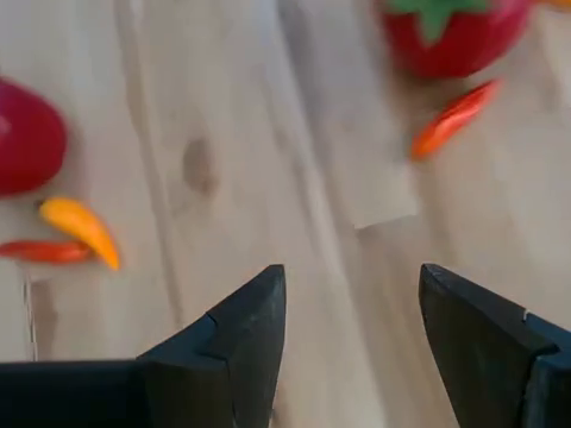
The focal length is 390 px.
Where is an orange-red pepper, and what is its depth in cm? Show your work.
Position in the image: (452, 118)
Edges: (412, 155), (496, 81)
Size in pixels = √((496 − 412)² + (155 − 81)²) = 112 px
Actual size ≈ 5.6 cm
Depth = focal length × actual size / size in pixels = 390 × 5.6 / 112 = 19.5 cm
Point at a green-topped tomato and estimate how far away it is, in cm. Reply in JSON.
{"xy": [455, 30], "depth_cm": 15.2}
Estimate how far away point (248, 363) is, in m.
0.066
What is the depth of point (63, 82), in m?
0.234
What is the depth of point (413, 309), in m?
0.184
